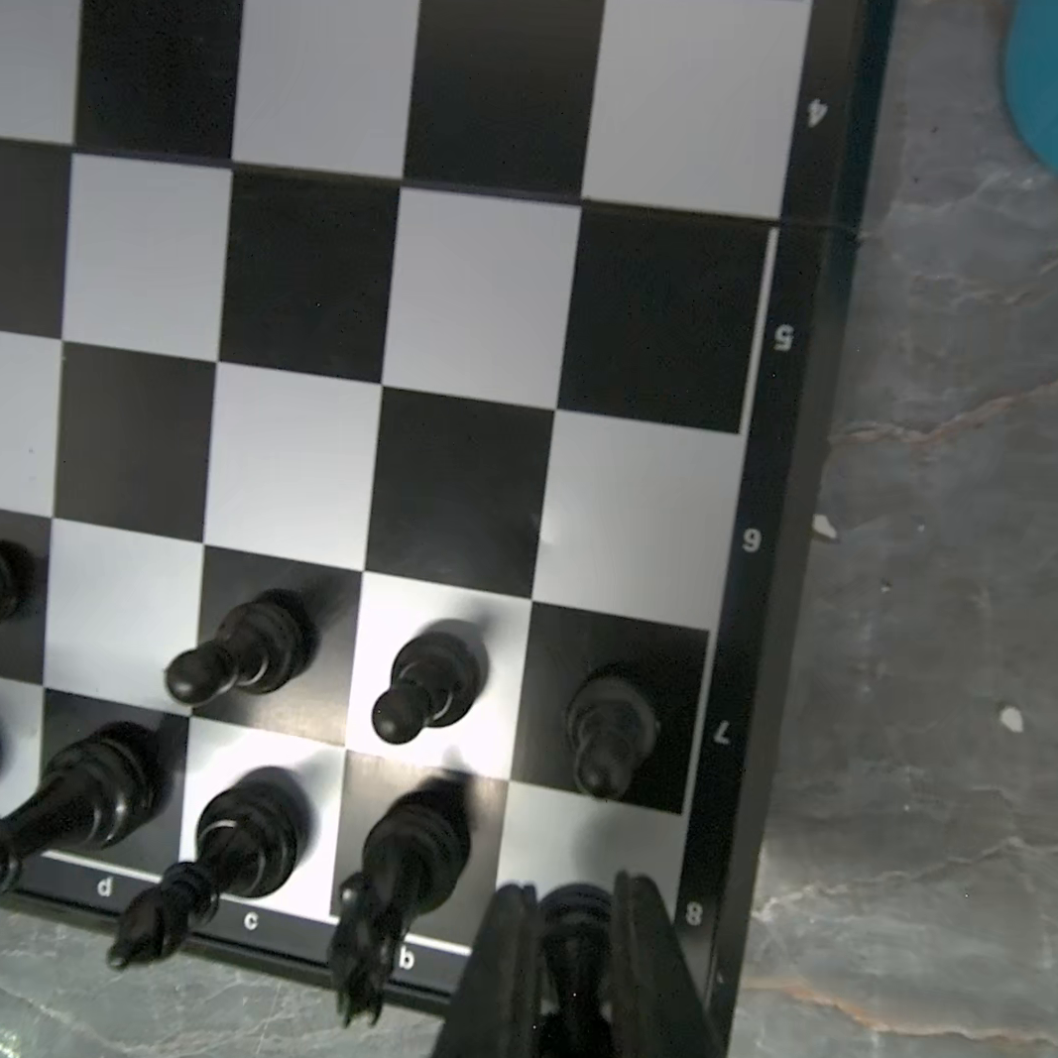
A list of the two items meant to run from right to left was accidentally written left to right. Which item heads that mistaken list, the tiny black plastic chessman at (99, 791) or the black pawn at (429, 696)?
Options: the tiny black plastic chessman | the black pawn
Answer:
the tiny black plastic chessman
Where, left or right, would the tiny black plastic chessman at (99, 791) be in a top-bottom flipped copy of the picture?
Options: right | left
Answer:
left
